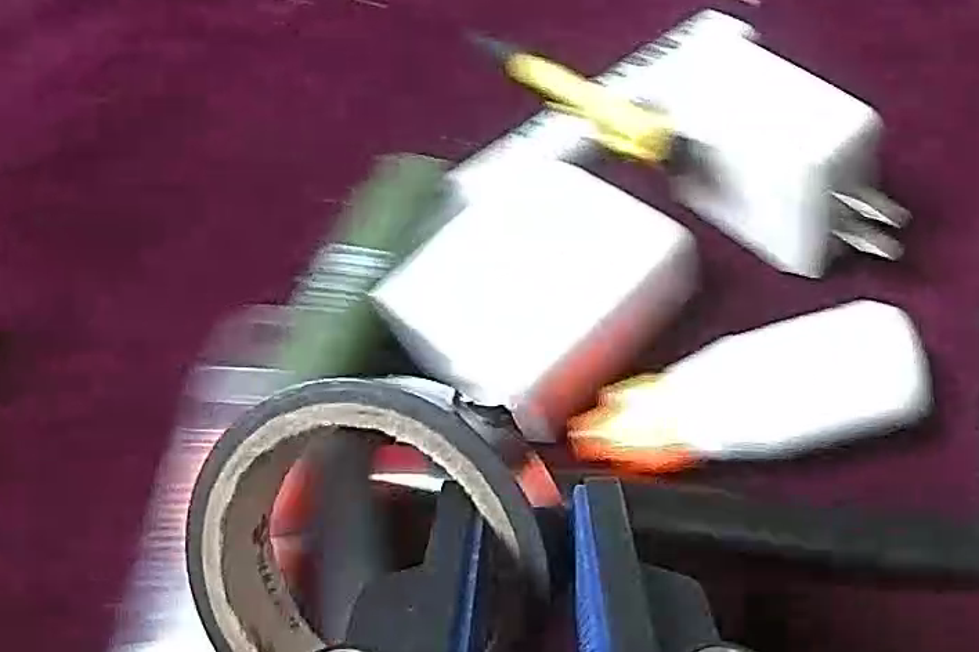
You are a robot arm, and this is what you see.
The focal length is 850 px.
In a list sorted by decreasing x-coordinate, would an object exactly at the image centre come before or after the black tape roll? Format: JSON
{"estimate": "before"}
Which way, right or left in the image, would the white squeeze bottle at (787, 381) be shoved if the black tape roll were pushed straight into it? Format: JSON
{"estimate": "right"}
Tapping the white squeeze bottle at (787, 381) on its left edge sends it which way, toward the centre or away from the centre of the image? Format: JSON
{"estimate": "away from the centre"}
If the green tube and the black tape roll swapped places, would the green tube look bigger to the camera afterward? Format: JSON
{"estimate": "yes"}
